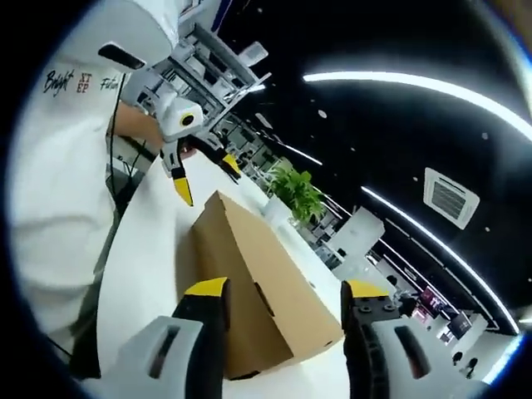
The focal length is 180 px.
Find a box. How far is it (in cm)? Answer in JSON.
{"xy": [283, 326], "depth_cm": 12.6}
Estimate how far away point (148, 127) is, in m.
0.268
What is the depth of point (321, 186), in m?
5.234
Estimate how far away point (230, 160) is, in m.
0.306
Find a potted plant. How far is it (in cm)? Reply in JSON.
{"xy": [294, 199], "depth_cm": 87.6}
